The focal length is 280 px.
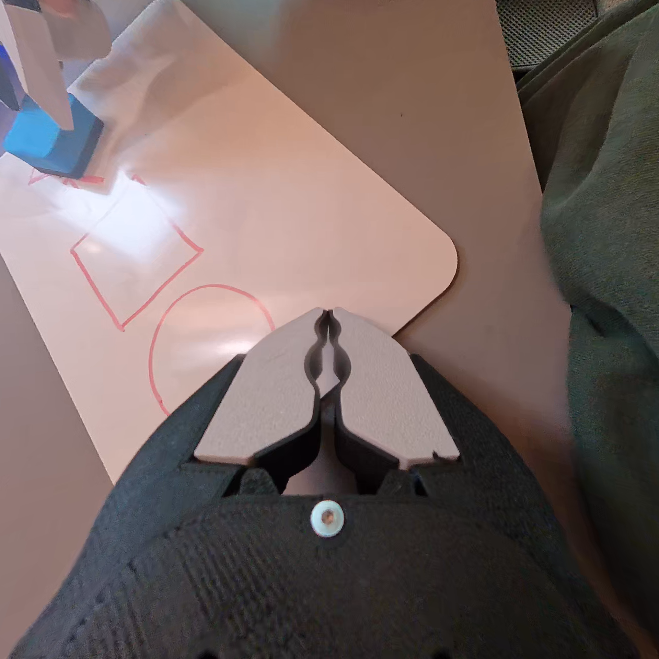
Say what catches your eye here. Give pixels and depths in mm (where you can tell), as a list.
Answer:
- mesh chair (545,28)
- eraser (46,142): 188 mm

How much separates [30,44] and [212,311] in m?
0.172

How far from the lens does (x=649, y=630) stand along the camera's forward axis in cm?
10.4

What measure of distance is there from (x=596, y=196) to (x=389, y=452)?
0.133 metres

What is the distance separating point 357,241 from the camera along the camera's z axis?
15.3 centimetres

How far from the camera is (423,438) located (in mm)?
68

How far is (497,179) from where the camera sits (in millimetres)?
143

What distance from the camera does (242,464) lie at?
0.206 feet

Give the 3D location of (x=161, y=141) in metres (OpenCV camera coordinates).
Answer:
(-0.119, -0.133, 0.196)

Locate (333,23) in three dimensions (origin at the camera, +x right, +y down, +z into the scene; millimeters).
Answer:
(3, -199, 180)

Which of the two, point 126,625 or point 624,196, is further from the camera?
point 624,196

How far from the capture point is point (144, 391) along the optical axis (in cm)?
16.8

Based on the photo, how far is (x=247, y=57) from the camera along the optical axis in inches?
7.53

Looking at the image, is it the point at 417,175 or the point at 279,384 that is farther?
the point at 417,175

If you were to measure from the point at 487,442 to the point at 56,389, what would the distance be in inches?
9.74

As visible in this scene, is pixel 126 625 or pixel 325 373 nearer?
pixel 126 625

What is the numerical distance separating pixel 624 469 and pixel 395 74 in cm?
22.3

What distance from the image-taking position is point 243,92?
0.613ft
